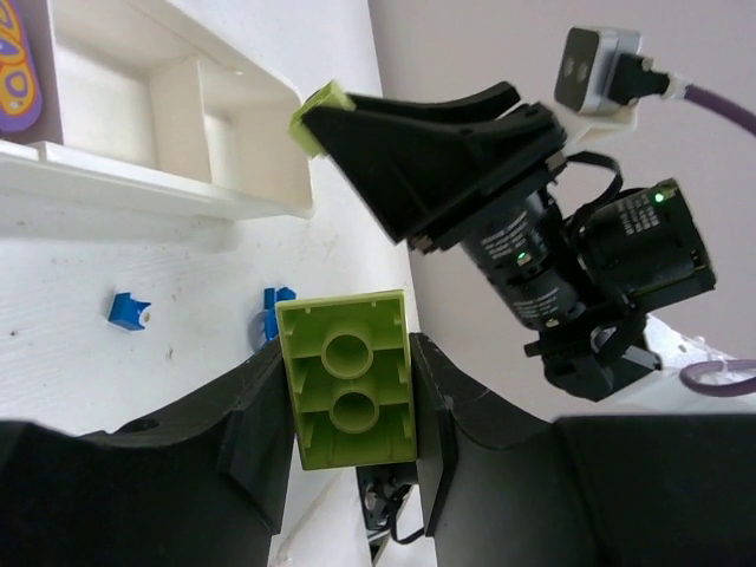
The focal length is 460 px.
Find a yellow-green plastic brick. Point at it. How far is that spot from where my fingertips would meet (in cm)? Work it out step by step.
Where the fingertips would meet: at (362, 340), depth ≈ 14.9 cm
Yellow-green plastic brick: at (345, 345), depth ≈ 12.8 cm
Forward = object depth − fingertip depth = 12.8 − 14.9 = -2.1 cm
Right of the fingertips ≈ -0.4 cm
Down from the fingertips ≈ -0.1 cm
Total distance = √(forward² + right² + down²) = √((-2.1)² + (-0.4)² + (-0.1)²) = 2.1 cm
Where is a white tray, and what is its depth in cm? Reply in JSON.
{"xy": [161, 121], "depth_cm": 27.2}
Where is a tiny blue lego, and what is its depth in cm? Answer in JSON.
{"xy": [126, 310], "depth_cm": 24.1}
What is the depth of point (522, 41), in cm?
71.1
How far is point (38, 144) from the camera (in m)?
0.155
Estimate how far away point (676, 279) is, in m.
0.253
